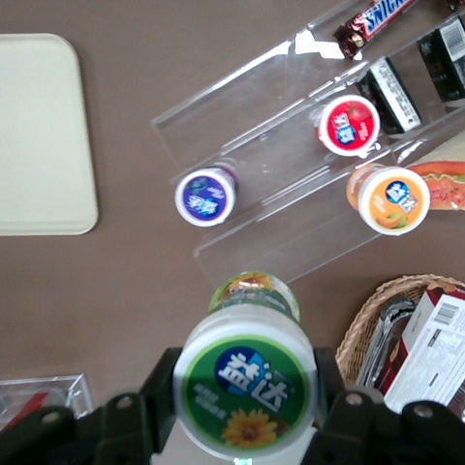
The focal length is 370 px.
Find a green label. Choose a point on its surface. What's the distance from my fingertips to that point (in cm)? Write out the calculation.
Where the fingertips would meet: pixel (252, 361), depth ≈ 15.5 cm
Green label: pixel (246, 389), depth ≈ 13.5 cm
Forward = object depth − fingertip depth = 13.5 − 15.5 = -2.0 cm
Right of the fingertips ≈ -0.1 cm
Down from the fingertips ≈ 0.4 cm
Total distance = √(forward² + right² + down²) = √((-2.0)² + (-0.1)² + 0.4²) = 2.0 cm
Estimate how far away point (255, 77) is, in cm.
49.2
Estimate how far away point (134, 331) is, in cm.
58.9
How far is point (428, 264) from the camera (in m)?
0.55
